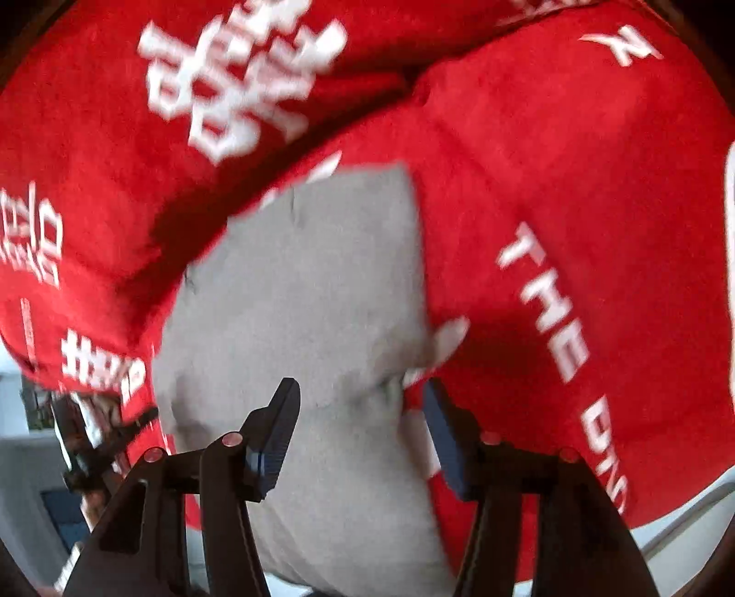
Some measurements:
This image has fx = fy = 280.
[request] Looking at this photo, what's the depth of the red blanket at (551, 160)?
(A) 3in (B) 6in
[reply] B
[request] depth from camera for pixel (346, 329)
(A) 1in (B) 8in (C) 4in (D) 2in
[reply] B
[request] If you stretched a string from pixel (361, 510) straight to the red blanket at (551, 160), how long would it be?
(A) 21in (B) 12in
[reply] B
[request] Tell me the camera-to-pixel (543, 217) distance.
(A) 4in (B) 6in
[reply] B
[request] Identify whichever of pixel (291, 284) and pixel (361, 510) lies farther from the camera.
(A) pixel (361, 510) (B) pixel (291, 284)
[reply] B
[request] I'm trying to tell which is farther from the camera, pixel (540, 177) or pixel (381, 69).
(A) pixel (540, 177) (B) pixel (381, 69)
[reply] B
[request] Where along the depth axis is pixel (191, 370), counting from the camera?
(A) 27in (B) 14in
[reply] B
